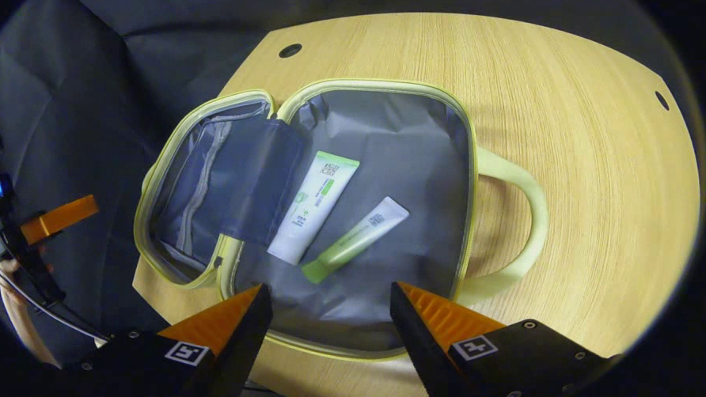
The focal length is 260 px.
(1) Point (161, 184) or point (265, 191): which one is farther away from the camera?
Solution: Point (161, 184).
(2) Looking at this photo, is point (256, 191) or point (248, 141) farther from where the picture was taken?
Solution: Point (248, 141).
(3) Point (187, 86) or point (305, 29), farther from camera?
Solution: Point (187, 86).
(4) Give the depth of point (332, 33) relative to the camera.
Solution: 42.0 cm.
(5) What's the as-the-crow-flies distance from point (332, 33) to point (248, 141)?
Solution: 33.3 cm.
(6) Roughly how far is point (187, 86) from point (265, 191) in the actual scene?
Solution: 61.5 cm.
